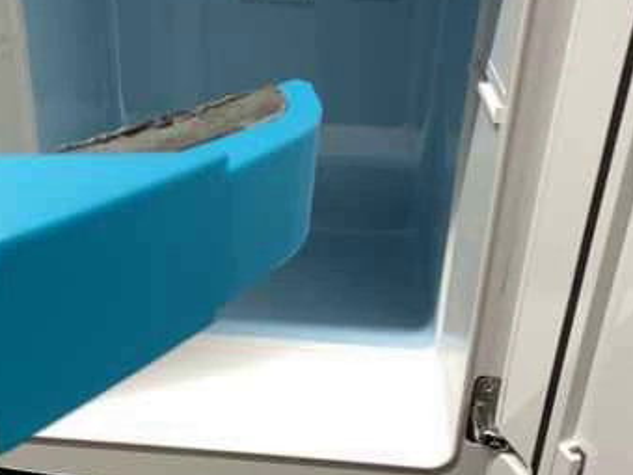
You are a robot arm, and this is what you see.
A straight line from the surface at column 494, row 263 to the surface at column 473, row 466 would be 10.1 centimeters long.
The distance between the lens and the surface at column 552, row 321 is 28.8 centimeters.
Along the camera's viewing axis, the surface at column 473, row 466 is 35.8 centimeters out.
Depth comparison of the surface at column 324, row 69 and the surface at column 598, row 38: the farther is the surface at column 324, row 69.
The depth of the surface at column 486, row 408 is 33.7 centimeters.
The surface at column 494, row 263 has a depth from the camera of 31.0 centimeters.
